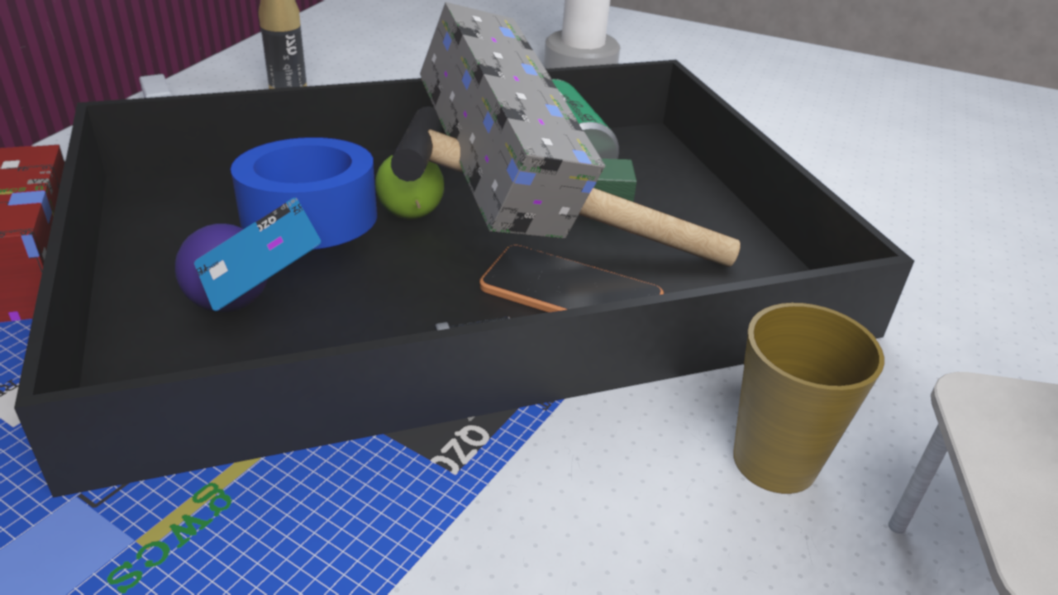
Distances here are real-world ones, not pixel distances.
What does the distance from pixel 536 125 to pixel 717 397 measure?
0.787 ft

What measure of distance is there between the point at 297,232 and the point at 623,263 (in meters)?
0.28

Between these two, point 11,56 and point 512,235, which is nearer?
point 512,235

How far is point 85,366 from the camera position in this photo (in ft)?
1.93

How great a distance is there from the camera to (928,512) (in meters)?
0.53

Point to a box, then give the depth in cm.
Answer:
[508, 124], 61.4 cm

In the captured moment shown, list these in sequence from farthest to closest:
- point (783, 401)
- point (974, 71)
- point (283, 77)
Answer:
point (974, 71)
point (283, 77)
point (783, 401)

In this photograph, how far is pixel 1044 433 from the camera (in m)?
0.43

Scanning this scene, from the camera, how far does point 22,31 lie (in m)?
0.95

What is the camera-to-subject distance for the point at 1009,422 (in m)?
0.43

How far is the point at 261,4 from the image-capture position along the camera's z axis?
898 millimetres

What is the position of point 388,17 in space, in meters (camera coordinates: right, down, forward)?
(-0.200, -0.397, 1.192)

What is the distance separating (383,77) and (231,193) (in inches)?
12.37

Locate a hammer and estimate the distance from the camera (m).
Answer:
(597, 207), 0.701 m

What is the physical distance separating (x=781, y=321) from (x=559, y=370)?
150 mm

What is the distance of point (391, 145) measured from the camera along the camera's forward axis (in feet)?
2.85

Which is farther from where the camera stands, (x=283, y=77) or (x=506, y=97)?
(x=283, y=77)

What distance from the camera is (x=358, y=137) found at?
85.1 centimetres

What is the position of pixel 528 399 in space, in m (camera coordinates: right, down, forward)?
(0.000, 0.071, 0.582)
